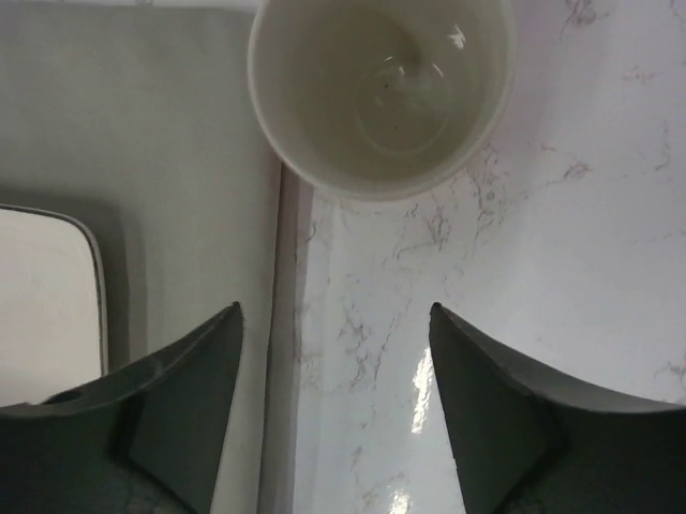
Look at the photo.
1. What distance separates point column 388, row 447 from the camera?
About 0.271 m.
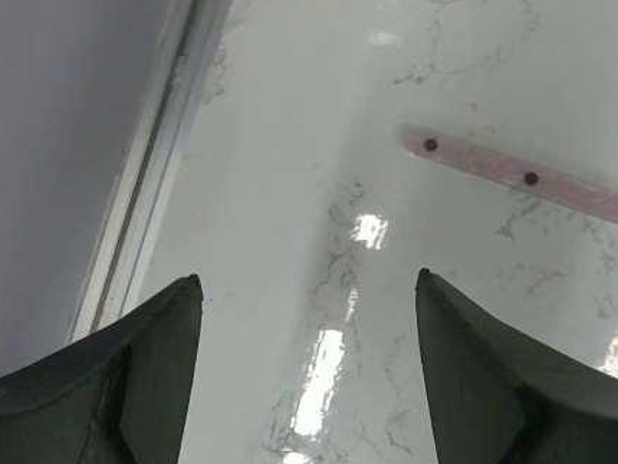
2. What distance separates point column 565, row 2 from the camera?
About 0.249 m.
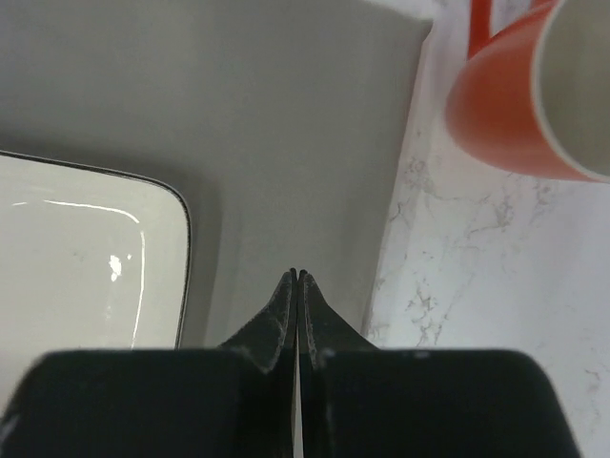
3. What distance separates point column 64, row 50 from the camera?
About 0.211 m.
